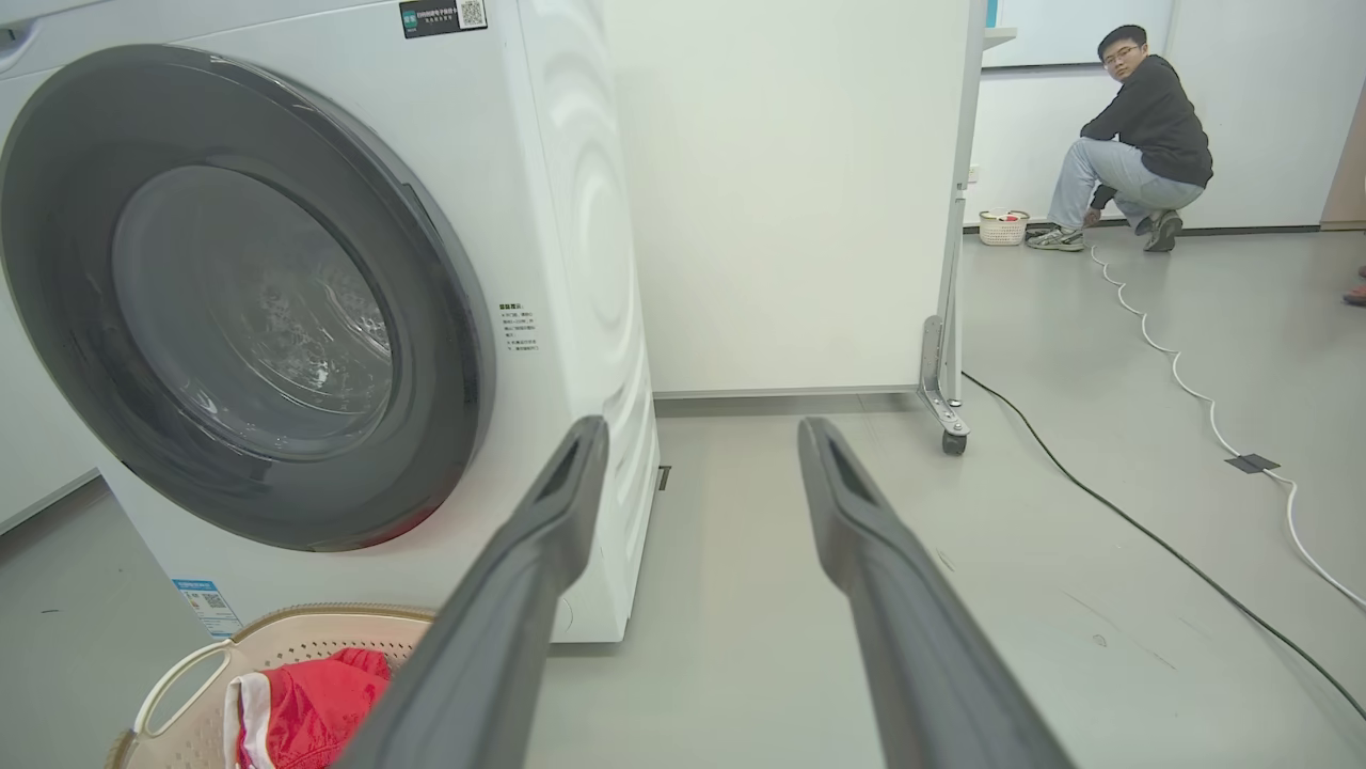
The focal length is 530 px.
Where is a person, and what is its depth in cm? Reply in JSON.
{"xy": [1142, 129], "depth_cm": 187.3}
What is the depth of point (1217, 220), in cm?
213.5
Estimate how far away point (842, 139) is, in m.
0.91
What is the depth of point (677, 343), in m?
1.09
